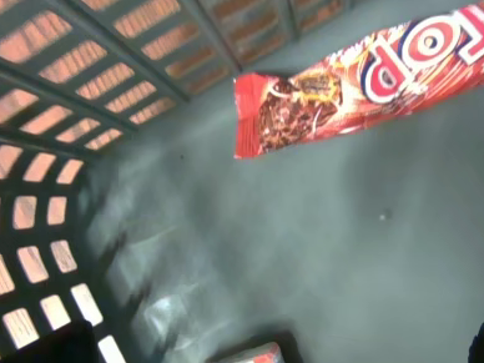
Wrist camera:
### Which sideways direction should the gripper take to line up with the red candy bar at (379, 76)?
right

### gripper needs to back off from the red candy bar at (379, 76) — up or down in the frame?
down

